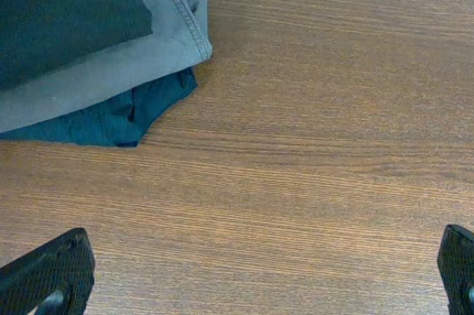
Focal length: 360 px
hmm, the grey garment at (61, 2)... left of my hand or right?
From what I can see, left.
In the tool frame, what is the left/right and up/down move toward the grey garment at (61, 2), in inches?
Go 7 inches left and 1 inch up.
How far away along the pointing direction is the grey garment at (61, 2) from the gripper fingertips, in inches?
About 9 inches along the axis.
